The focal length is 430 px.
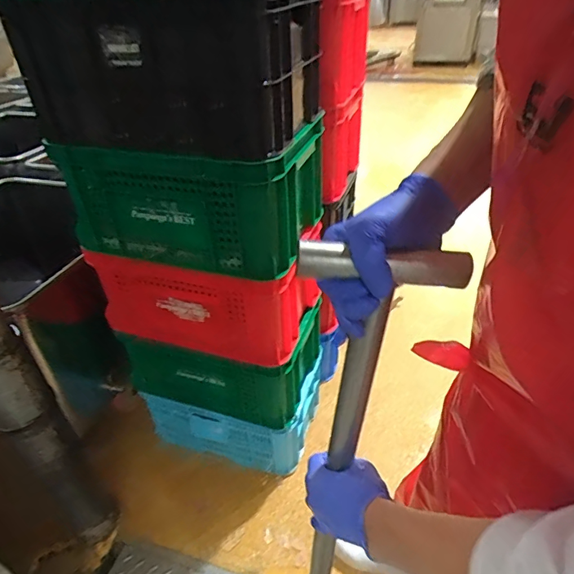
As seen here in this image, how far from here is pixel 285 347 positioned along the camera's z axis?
101.7 centimetres

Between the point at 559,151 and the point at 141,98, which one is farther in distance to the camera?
the point at 141,98

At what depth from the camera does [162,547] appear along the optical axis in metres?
1.186

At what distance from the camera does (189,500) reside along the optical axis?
129.5 cm

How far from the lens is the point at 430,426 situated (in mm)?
1415

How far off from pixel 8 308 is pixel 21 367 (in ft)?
0.527

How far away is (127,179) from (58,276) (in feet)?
1.116

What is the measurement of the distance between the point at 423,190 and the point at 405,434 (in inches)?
48.02

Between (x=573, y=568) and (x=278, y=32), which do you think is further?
(x=278, y=32)

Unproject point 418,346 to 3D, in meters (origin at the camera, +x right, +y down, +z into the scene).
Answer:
(0.137, 0.062, 0.446)

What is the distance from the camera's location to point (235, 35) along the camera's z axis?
0.655 metres

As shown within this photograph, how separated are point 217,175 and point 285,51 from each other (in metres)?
0.229

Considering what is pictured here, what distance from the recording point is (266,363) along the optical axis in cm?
102.7

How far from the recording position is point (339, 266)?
370 millimetres

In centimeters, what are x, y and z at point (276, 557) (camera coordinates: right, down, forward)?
(-3.0, 72.8, 115.3)

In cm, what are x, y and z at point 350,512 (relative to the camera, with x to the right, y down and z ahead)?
(7.3, 25.8, 49.1)

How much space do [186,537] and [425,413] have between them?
2.741ft

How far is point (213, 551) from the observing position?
1168 mm

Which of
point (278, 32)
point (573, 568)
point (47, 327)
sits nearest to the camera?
point (573, 568)

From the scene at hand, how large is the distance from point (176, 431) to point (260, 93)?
1075 mm

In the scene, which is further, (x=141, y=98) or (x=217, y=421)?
(x=217, y=421)

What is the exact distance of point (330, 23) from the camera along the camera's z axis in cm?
92.4

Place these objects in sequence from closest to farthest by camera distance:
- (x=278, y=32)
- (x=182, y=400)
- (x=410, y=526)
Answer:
(x=410, y=526), (x=278, y=32), (x=182, y=400)
